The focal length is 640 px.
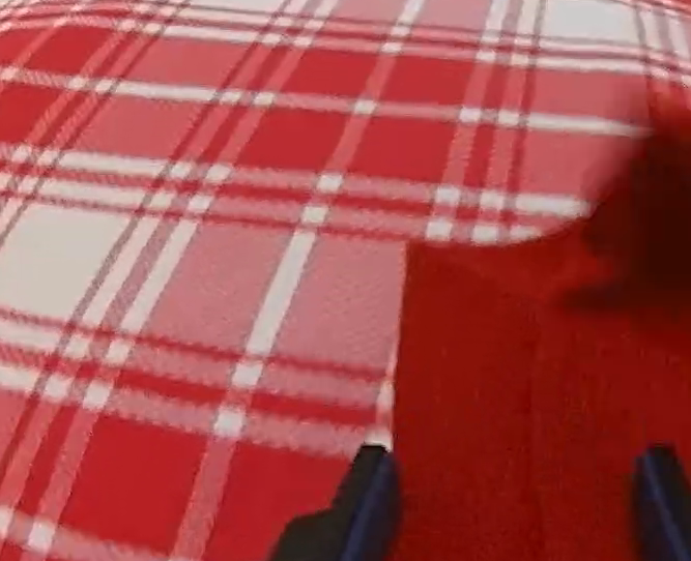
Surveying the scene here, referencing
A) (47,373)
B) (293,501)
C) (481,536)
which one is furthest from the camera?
(47,373)

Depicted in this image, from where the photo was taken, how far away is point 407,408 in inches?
5.23

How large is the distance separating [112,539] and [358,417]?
6.7cm

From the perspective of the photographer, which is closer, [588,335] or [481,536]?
[481,536]

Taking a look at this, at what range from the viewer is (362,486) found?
10.4cm

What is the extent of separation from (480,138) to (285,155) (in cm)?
6.6

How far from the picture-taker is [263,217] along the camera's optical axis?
19.1 centimetres

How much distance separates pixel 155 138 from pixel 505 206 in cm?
12.4

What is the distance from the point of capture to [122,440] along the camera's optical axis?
148 millimetres

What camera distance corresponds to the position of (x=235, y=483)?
14.0 centimetres

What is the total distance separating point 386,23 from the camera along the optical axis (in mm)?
257

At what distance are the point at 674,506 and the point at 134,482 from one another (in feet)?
0.386

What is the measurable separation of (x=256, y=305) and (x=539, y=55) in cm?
15.6

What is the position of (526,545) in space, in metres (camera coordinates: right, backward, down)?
(0.033, -0.111, 0.052)

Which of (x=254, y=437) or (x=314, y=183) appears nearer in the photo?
(x=254, y=437)

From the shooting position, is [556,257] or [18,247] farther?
[18,247]

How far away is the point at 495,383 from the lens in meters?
0.133

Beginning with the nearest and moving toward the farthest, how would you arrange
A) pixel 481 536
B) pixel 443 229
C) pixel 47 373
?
pixel 481 536 → pixel 47 373 → pixel 443 229

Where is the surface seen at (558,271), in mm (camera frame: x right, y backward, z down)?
(53, -152, -2)

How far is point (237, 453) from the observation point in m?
0.145

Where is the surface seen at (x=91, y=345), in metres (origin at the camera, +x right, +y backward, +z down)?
(-0.072, -0.166, 0.017)

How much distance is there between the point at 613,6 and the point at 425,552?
264 mm

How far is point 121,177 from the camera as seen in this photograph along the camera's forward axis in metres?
0.206
